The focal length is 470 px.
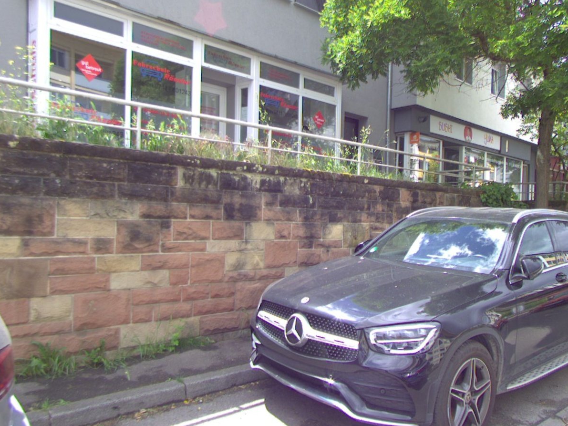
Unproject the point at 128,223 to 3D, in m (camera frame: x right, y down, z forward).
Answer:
(-1.40, 0.10, 4.31)

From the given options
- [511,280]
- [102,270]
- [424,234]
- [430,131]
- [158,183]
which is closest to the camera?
[511,280]

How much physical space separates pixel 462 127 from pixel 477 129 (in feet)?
3.40

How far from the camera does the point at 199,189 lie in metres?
4.78

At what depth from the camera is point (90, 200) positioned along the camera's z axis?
13.5 feet

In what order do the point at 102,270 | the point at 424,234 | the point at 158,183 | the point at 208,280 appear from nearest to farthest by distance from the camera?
the point at 102,270, the point at 158,183, the point at 208,280, the point at 424,234

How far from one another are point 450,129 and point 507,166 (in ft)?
15.4

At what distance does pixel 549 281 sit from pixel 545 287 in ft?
0.22

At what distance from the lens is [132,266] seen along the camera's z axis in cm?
438

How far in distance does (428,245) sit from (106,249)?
3.50 m

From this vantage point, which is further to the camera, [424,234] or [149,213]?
[424,234]

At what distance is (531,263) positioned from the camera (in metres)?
3.65

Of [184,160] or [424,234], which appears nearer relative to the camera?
[184,160]

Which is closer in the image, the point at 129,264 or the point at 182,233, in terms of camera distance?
the point at 129,264

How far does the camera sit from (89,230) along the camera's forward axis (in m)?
4.13

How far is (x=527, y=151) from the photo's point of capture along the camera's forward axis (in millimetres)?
18838

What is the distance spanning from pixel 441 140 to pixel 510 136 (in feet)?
15.3

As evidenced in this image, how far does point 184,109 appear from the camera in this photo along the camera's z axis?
15.8 ft

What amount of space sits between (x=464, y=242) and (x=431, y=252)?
1.29 ft

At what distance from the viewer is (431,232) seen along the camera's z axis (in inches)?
210

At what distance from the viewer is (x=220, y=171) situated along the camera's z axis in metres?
4.95

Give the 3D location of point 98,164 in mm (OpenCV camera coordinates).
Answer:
(-1605, -397, 4142)

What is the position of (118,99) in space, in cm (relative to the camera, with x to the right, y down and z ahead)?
(-152, -99, 439)
